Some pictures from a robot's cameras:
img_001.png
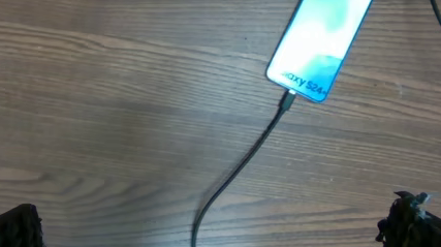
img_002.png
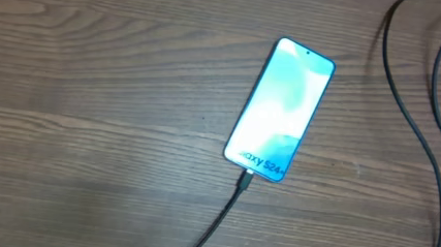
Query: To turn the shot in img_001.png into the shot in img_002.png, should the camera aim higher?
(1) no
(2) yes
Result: 2
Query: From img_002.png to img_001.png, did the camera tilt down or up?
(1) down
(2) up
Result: 1
